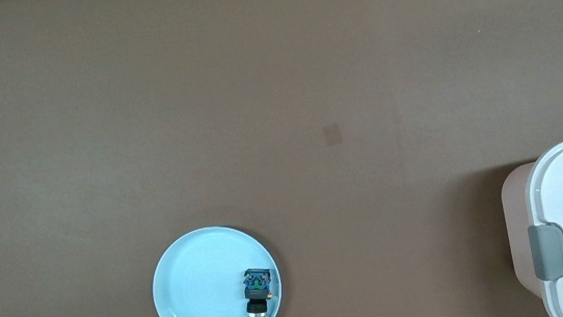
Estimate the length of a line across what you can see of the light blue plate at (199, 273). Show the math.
Actual size ~ 18.5 cm
Edge pixels: (153, 289), (280, 289)
Size in pixels = 280 - 153 = 127 px
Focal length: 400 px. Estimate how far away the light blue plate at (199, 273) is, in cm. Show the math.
Depth = focal length * actual size / size in pixels = 400 * 18.5 / 127 = 58.3 cm
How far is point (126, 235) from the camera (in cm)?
59.3
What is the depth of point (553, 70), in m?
0.599
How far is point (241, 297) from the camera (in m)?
0.601
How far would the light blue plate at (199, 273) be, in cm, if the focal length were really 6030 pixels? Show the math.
Depth = focal length * actual size / size in pixels = 6030 * 18.5 / 127 = 878.4 cm
